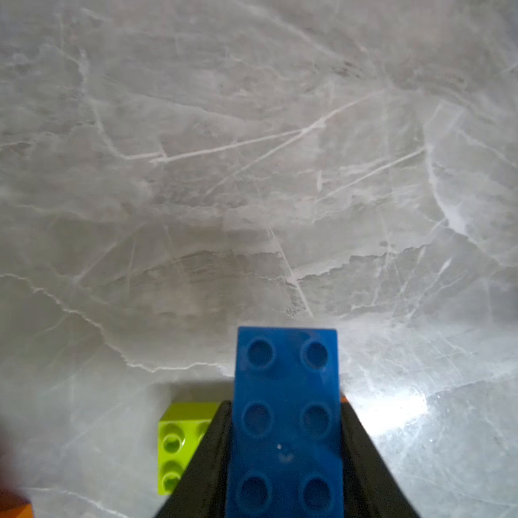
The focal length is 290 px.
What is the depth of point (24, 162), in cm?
15.4
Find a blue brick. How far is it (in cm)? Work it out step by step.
Location: (286, 462)
Edges: (232, 422), (339, 422)
Size in the image = 339 - 232 = 107 px
True size ~ 3.0 cm
Depth = focal length * true size / size in the image = 290 * 3.0 / 107 = 8.1 cm
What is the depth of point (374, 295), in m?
0.164
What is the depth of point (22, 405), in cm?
15.0
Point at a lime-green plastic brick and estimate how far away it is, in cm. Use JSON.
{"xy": [186, 419], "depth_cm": 13.8}
